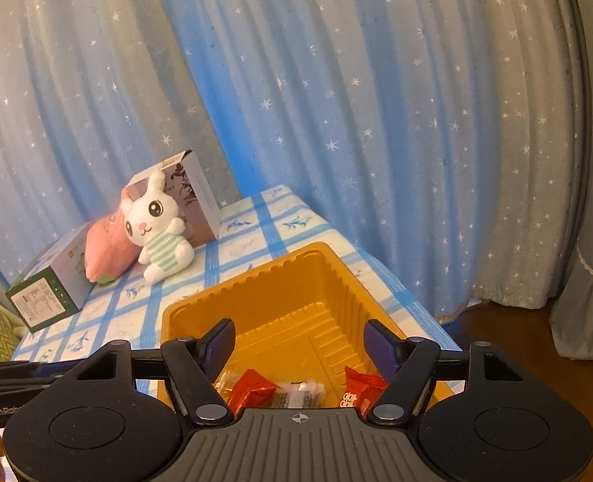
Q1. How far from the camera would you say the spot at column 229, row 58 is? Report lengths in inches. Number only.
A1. 25.3

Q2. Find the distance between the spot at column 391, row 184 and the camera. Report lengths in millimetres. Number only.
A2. 750

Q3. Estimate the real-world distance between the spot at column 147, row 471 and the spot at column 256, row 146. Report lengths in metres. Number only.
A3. 0.785

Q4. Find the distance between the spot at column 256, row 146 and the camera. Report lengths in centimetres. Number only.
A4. 76.3

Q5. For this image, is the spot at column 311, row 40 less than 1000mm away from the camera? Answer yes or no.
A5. yes

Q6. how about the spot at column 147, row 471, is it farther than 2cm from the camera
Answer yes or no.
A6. yes

